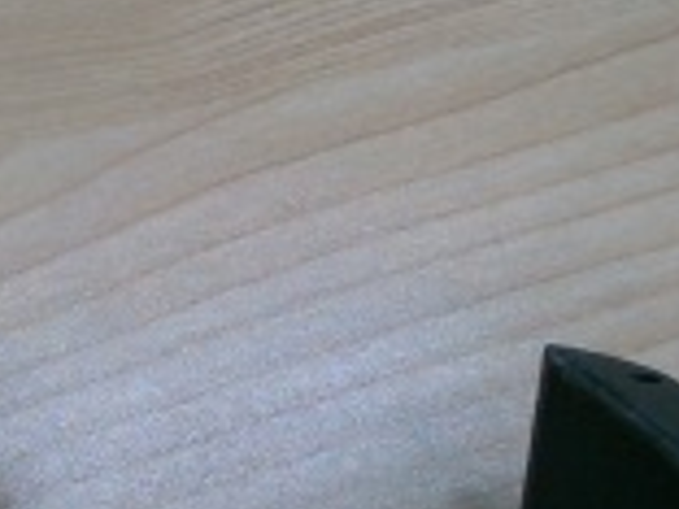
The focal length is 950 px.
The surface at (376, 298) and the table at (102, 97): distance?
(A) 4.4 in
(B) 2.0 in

B

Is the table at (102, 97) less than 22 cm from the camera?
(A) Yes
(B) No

A

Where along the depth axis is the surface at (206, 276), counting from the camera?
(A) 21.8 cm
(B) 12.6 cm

B

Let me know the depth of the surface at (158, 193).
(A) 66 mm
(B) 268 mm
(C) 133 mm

C

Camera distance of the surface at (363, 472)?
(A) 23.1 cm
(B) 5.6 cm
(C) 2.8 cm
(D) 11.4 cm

D

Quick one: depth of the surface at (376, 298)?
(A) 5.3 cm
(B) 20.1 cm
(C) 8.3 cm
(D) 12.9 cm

D

